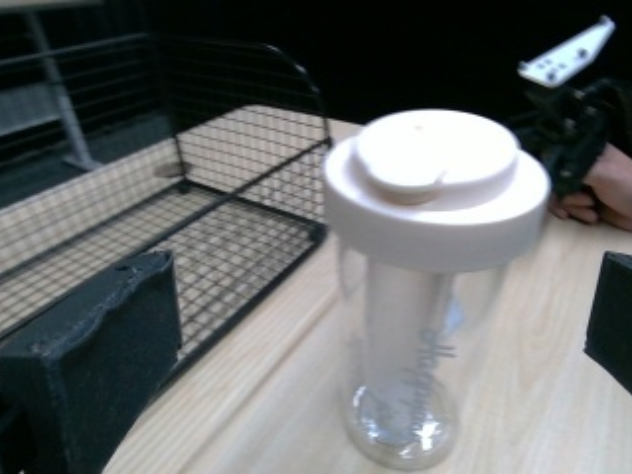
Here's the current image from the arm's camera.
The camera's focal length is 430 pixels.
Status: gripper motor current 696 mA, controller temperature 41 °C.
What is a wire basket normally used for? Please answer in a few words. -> Holding or storing items
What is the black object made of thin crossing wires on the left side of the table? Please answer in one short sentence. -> It is a wire basket.
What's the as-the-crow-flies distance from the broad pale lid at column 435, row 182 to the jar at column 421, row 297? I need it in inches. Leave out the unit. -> 1.7
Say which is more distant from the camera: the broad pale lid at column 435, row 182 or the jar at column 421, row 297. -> jar
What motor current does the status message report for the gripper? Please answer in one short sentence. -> The reported gripper motor current is 696 mA.
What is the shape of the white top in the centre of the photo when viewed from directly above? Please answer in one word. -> Round
